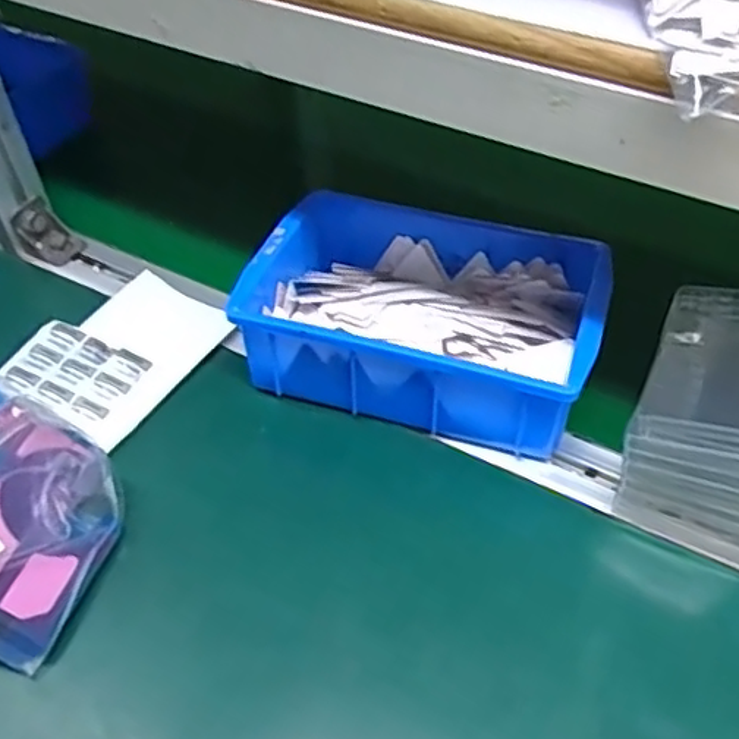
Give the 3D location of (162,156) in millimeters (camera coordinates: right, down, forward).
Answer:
(-200, -207, 798)

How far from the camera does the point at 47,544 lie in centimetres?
39.3

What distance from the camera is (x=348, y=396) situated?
466 mm

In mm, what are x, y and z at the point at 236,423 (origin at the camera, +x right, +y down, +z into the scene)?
(-76, 31, 476)

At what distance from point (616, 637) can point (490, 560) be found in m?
0.070

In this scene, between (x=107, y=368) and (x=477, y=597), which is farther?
(x=107, y=368)

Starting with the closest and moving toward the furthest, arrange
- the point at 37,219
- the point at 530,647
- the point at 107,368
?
1. the point at 530,647
2. the point at 107,368
3. the point at 37,219

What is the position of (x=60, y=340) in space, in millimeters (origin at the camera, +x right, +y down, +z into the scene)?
(-189, -18, 512)

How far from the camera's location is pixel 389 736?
1.176 feet

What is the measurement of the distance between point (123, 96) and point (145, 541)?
0.457 meters

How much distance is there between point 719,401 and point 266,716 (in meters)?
0.290

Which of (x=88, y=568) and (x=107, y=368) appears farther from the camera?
(x=107, y=368)

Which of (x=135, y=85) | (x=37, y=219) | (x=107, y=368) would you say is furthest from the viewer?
(x=135, y=85)

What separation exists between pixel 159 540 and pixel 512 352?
21.7 cm

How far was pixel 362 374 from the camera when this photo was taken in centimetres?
44.7

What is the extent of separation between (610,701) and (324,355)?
0.222 m

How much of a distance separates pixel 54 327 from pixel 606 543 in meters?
0.354

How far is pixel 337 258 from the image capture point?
537 mm

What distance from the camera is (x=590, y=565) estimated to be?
0.409m

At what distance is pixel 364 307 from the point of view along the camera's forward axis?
0.482 metres

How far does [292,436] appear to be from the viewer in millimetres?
472

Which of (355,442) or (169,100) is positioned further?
(169,100)

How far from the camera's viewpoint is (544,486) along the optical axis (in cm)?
44.5
